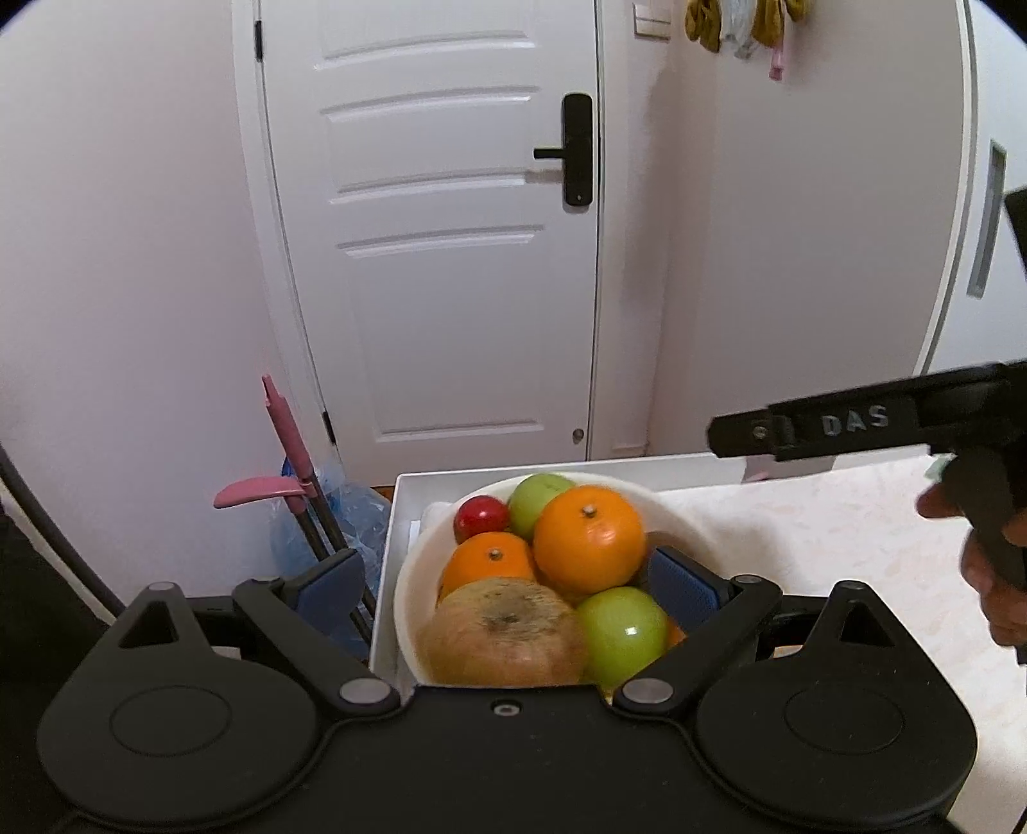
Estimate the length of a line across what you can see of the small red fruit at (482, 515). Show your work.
True size ~ 3.6 cm
Edge pixels: (453, 524), (507, 508)
Size in pixels = sqrt((507 - 453)**2 + (524 - 508)**2) = 56 px
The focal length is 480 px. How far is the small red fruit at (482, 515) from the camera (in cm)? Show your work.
Distance from the camera = focal length * true size / size in pixels = 480 * 3.6 / 56 = 30.9 cm
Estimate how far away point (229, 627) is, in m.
0.084
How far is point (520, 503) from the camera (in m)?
0.300
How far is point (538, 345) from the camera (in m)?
1.227
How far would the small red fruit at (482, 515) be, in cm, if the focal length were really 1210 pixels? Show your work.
Distance from the camera = focal length * true size / size in pixels = 1210 * 3.6 / 56 = 77.8 cm
